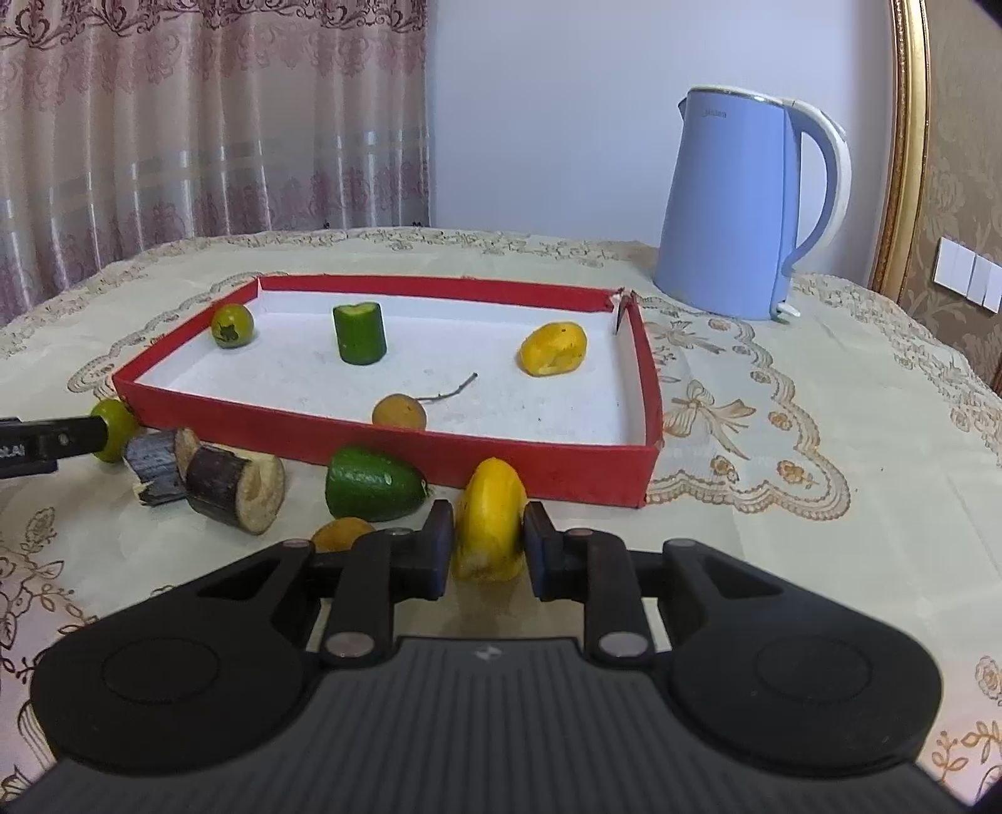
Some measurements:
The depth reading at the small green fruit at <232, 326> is 31 centimetres.
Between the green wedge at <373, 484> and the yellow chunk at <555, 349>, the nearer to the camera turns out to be the green wedge.
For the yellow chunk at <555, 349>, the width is 4 centimetres.
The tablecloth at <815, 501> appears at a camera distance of 20 centimetres.
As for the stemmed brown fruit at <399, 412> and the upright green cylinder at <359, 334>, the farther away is the upright green cylinder.
